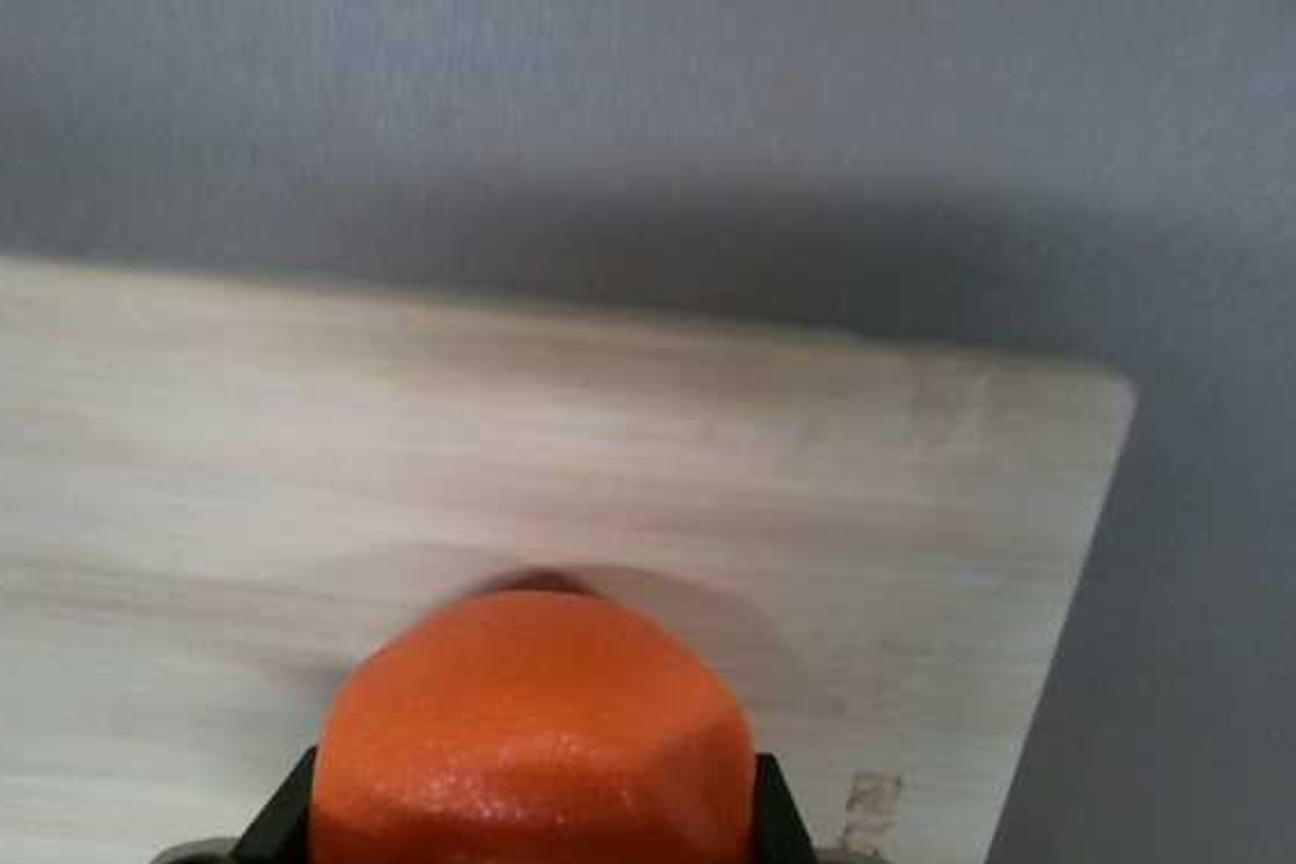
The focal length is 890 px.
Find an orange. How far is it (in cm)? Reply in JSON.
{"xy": [531, 796], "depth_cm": 11.8}
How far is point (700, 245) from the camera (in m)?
0.156
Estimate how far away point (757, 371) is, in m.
0.152
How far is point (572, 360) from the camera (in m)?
0.153
